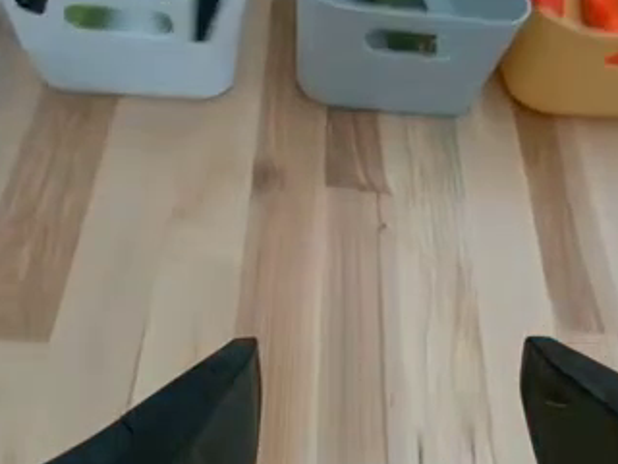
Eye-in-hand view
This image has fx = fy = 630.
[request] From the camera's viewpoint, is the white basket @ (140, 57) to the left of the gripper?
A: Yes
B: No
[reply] A
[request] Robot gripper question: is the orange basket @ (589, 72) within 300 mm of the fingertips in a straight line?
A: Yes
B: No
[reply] B
